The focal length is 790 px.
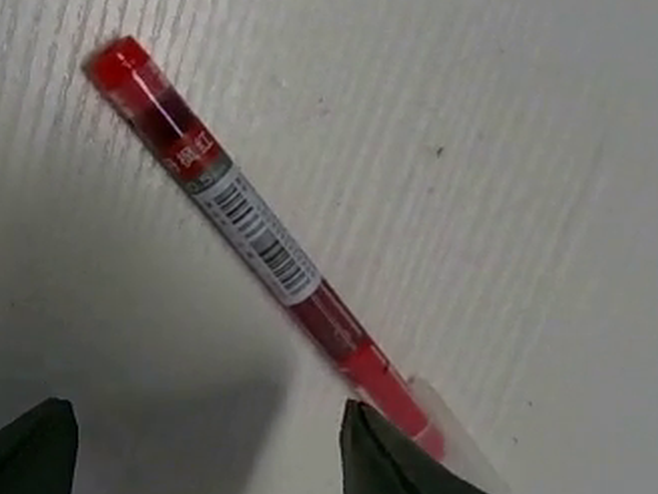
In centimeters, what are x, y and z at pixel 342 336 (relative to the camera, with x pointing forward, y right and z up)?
(16.5, 0.2, -1.9)

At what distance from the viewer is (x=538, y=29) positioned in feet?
0.58

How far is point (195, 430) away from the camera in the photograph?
16.0 cm

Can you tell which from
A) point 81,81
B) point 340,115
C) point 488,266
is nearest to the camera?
point 81,81

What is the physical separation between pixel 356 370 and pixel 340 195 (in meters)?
0.04

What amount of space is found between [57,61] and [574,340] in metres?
0.14

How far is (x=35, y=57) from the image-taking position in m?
0.13

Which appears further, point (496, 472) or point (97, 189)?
point (496, 472)

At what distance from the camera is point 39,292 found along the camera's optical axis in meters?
0.14

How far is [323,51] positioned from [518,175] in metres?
0.06

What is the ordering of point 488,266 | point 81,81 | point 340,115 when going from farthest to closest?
point 488,266, point 340,115, point 81,81

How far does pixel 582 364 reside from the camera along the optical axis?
20.5 cm

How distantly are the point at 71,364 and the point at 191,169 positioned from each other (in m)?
0.04

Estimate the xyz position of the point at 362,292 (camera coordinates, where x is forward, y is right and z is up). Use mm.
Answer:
(171, 7, -10)

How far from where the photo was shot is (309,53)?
0.15 meters

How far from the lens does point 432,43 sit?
0.17 m

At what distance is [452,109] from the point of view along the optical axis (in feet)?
0.56

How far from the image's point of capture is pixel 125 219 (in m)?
0.14

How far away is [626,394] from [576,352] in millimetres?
24

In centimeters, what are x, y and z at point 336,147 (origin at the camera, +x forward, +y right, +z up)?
(16.1, 0.1, 2.0)

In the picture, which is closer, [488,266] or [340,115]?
[340,115]

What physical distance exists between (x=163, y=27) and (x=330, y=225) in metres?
0.05
